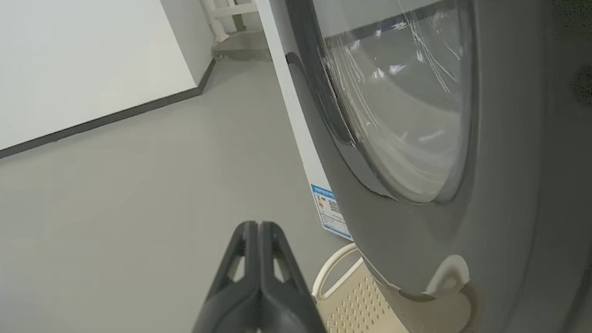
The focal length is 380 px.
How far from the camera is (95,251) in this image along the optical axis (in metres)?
0.784

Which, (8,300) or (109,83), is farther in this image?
(109,83)

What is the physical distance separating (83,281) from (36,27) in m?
1.114

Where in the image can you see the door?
(523, 164)

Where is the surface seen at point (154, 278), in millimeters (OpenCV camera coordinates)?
(-264, 212, 671)

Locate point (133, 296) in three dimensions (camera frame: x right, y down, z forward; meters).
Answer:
(-0.294, 0.238, 0.646)

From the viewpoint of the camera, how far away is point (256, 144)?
39.52 inches

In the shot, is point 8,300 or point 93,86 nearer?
point 8,300

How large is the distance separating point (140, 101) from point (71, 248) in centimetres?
83.3

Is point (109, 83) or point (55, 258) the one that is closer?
point (55, 258)

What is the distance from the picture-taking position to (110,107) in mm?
1481

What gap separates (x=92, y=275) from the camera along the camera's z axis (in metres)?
0.714

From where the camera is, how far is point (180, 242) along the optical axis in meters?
0.741

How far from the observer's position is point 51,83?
54.85 inches

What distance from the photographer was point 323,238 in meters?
0.669

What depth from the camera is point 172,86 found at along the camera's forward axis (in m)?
1.498

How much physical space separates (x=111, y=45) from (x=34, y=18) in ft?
0.964

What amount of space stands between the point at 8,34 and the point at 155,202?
1038 mm
